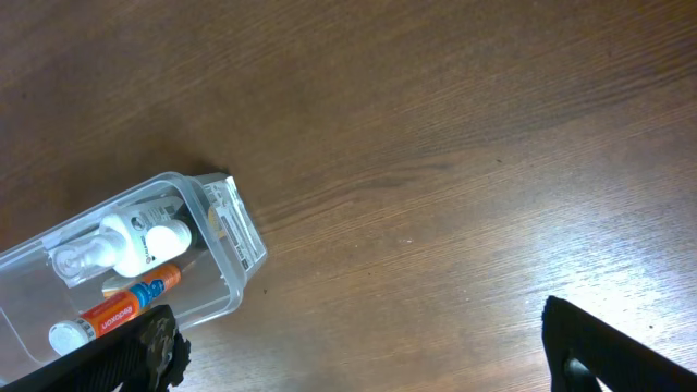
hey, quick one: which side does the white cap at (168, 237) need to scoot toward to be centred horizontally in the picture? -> Right
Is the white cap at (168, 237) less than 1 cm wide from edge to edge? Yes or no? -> No
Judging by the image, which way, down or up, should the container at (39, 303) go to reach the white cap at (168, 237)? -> Up
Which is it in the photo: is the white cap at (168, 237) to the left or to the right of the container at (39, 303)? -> Right
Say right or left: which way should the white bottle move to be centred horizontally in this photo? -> Right
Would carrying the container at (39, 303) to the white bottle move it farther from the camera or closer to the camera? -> Closer
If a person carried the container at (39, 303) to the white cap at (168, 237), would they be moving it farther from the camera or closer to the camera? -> Closer
